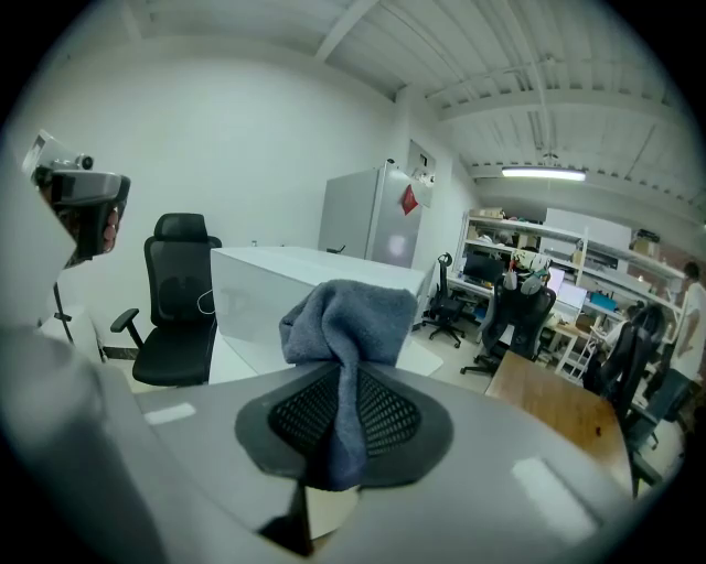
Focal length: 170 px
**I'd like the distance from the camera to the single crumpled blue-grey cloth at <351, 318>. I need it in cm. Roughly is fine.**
Roughly 11 centimeters.

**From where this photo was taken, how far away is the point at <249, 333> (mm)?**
Depth: 293 millimeters.

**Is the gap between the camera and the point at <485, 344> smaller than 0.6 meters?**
no

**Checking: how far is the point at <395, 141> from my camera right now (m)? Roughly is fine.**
Depth: 1.35 meters.

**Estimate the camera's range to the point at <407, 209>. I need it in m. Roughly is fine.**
Close to 0.97 meters.

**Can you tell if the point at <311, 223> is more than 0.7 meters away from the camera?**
yes

